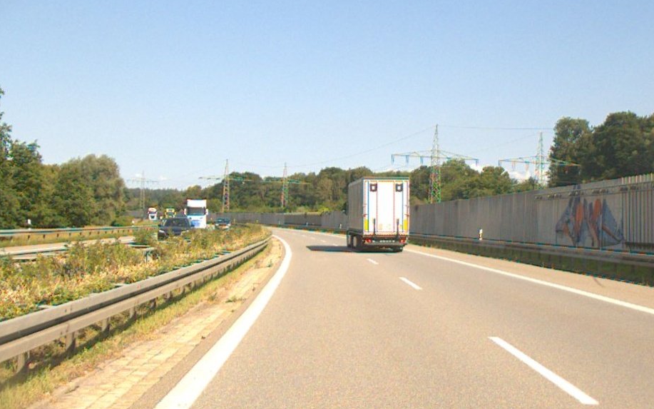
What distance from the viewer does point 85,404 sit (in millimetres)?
9953

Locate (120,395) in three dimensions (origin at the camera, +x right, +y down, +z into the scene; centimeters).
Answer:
(-186, 164, 1040)

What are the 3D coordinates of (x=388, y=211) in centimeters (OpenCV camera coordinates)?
(335, 37, 6239)

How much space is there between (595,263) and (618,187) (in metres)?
4.32

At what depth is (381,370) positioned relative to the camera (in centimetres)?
1204

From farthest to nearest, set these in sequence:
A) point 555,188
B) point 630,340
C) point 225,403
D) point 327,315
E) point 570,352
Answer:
point 555,188 > point 327,315 > point 630,340 > point 570,352 > point 225,403

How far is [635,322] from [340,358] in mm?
6589

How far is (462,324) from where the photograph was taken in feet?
57.4

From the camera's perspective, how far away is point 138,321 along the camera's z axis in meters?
15.8

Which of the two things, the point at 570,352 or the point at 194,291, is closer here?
the point at 570,352

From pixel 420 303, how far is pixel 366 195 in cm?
4016

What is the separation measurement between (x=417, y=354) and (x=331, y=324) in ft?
13.1

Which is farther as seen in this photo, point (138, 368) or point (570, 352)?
point (570, 352)

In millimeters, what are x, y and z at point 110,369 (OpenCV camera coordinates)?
(-2270, 1649, 12129)

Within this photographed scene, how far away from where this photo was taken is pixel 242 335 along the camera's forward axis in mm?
16073

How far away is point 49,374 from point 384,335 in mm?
6368

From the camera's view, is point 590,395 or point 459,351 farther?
point 459,351

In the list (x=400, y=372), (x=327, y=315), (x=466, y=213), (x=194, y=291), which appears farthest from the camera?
(x=466, y=213)

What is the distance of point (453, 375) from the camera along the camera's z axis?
11.6 meters

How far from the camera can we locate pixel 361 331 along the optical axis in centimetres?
1639

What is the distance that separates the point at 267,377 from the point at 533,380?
8.68ft

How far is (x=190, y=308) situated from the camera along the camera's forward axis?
2029 centimetres

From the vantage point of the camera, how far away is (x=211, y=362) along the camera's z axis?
12.7 m
